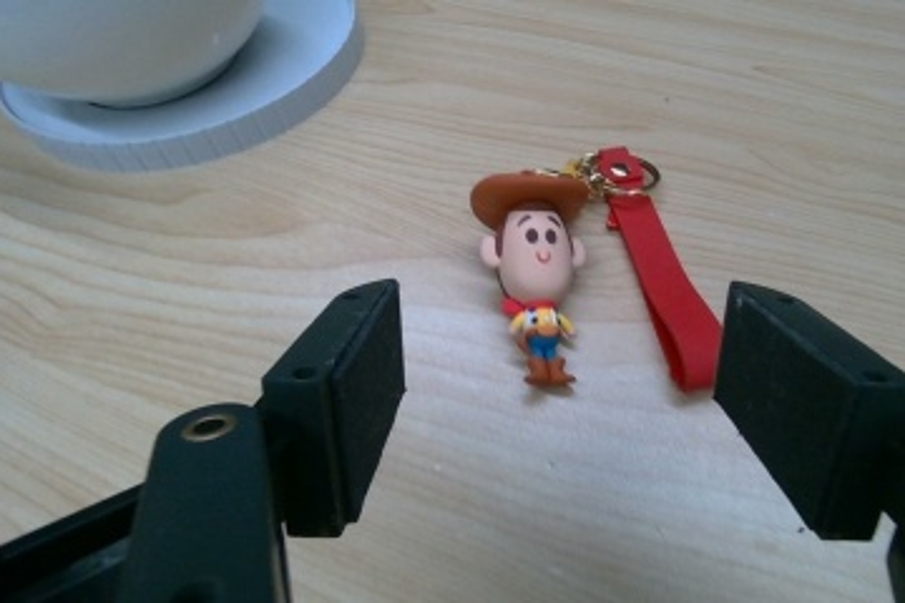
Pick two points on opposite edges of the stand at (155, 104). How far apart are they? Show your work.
Real size ≈ 14.7 cm
Endpoints: (36, 140), (364, 44)
Apparent size = √((364 - 36)² + (140 - 44)²) = 342 px
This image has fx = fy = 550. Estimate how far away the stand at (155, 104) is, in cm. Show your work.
Depth = focal length · real size / apparent size = 550 · 14.7 / 342 = 23.6 cm
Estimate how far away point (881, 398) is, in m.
0.067
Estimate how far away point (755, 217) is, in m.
0.211
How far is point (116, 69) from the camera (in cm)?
19.8
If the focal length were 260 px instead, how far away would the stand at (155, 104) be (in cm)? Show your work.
Depth = focal length · real size / apparent size = 260 · 14.7 / 342 = 11.2 cm
